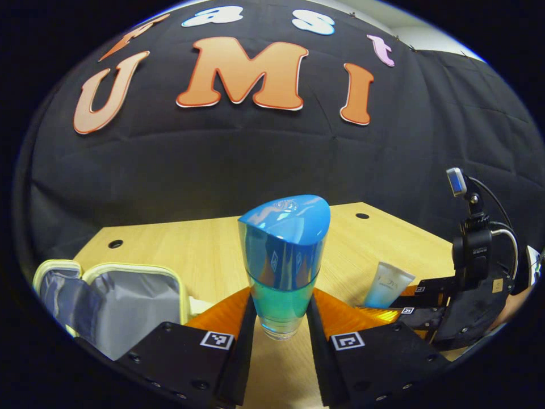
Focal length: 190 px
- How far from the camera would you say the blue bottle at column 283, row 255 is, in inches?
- 2.8 in
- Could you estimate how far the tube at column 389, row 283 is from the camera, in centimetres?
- 17.2 cm
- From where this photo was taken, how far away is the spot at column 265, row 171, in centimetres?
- 60.3 cm
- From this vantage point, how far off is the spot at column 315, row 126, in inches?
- 22.4 in
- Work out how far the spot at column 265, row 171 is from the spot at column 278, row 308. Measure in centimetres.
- 54.5 cm
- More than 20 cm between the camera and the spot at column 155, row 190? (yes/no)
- yes
